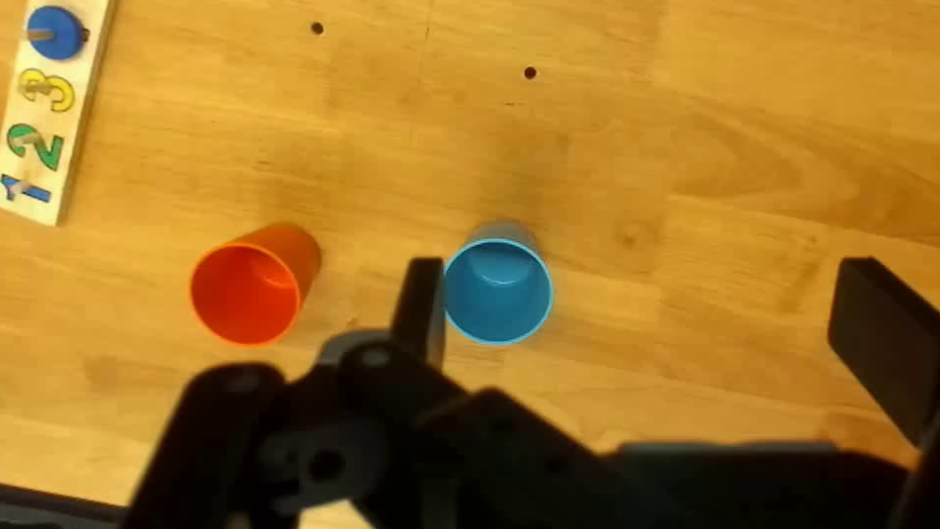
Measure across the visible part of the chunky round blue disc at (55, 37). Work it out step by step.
True size ≈ 3.8 cm
Opposite edges: (55, 6), (55, 58)
Size in pixels = 58 - 6 = 52 px
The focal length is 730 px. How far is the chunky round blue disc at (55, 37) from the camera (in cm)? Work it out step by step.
Depth = focal length · true size / size in pixels = 730 · 3.8 / 52 = 53.3 cm
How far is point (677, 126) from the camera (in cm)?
53.9
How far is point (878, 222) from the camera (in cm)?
54.9
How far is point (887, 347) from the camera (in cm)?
13.9
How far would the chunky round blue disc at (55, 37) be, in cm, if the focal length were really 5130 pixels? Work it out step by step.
Depth = focal length · true size / size in pixels = 5130 · 3.8 / 52 = 374.9 cm
